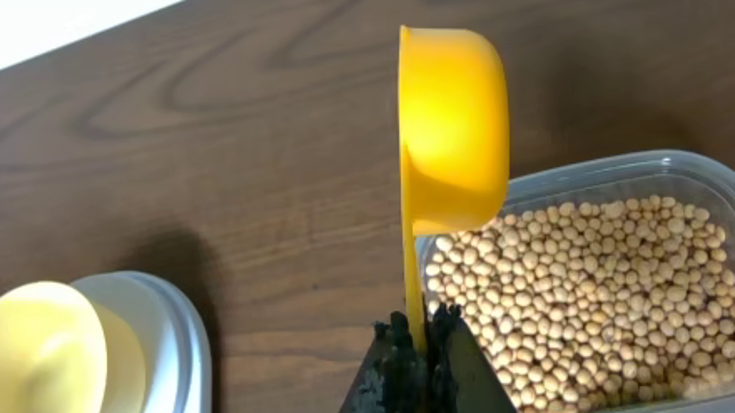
Please determine how far apart the point at (481, 315) and the soybeans at (595, 303) are. Give it in cm.
roughly 5.5 centimetres
Is distance camera to the point at (359, 27) smaller than 20 centimetres? Answer yes or no.
no
If I'm looking through this camera, how far away is the soybeans at (595, 303)? Give it in cm.
roughly 25.2 centimetres
The point at (241, 196) vs the point at (39, 295): is the first one nearer the camera? Answer yes or no.
no
Can you estimate how far the point at (241, 196) is from the point at (359, 27)? Give it in cm.
roughly 16.0 centimetres
Report the point-to-point distance between the point at (658, 204) and the point at (684, 238). Give it in cm.
roughly 1.9 centimetres
